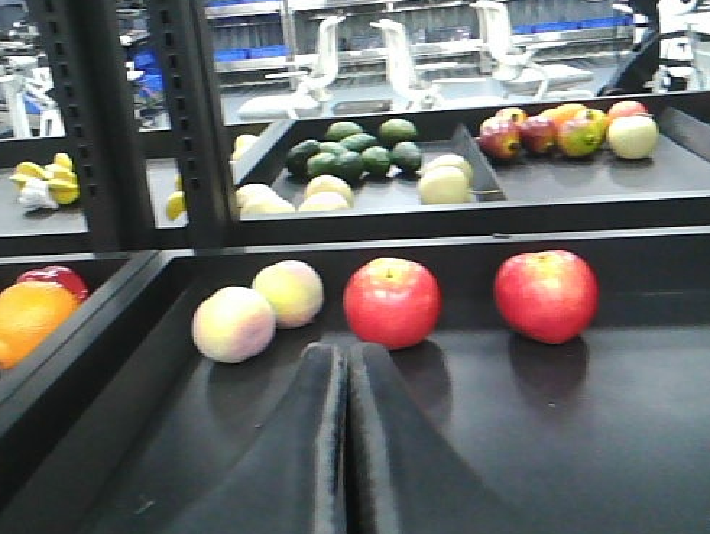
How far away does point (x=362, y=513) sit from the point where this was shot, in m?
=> 0.09 m
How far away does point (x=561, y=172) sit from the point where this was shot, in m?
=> 1.27 m
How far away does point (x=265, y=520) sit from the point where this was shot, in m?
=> 0.07 m
